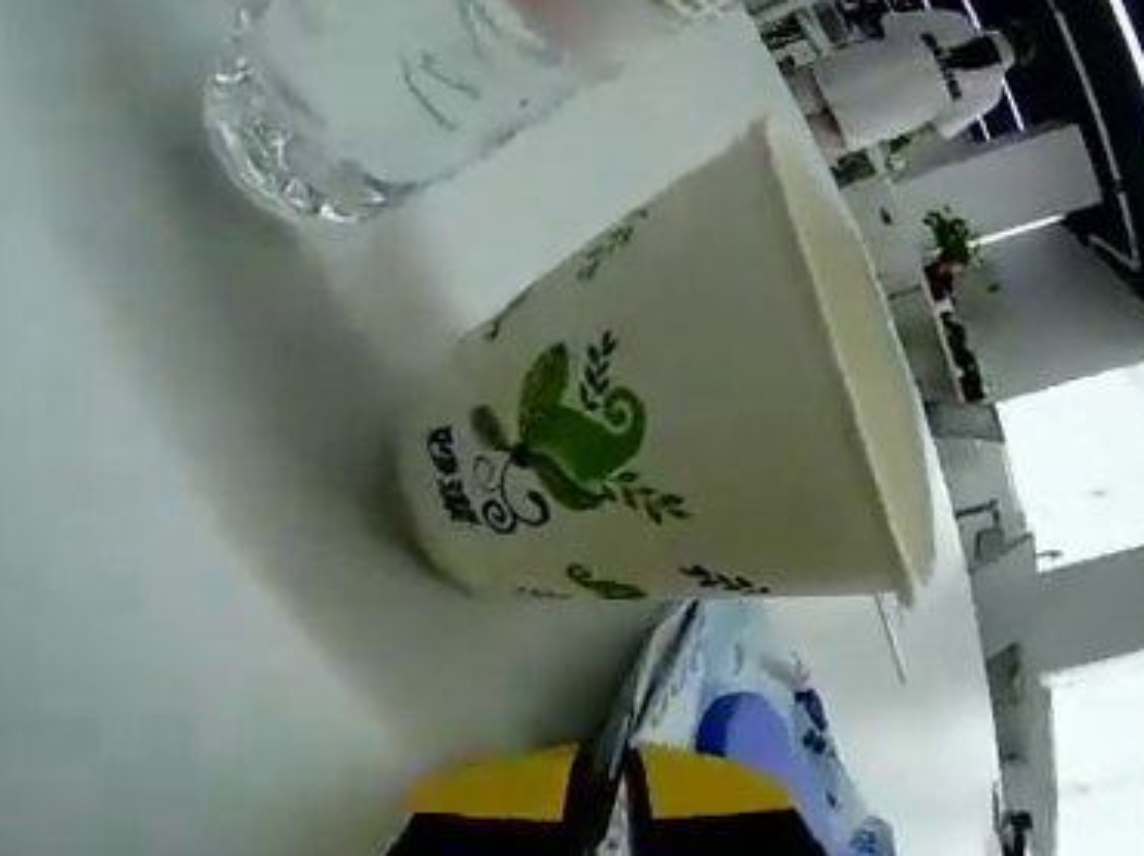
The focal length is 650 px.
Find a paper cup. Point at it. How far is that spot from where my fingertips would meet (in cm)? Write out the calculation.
Where the fingertips would meet: at (598, 713), depth ≈ 12.4 cm
Paper cup: at (684, 421), depth ≈ 7.6 cm
Ahead = object depth - fingertip depth = 7.6 - 12.4 = -4.8 cm
Right of the fingertips ≈ 1.1 cm
Down from the fingertips ≈ -5.5 cm
Total distance = sqrt(ahead^2 + right^2 + down^2) = sqrt((-4.8)^2 + 1.1^2 + (-5.5)^2) = 7.4 cm
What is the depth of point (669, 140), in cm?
28.3
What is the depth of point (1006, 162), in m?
4.468
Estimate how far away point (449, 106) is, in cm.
8.3
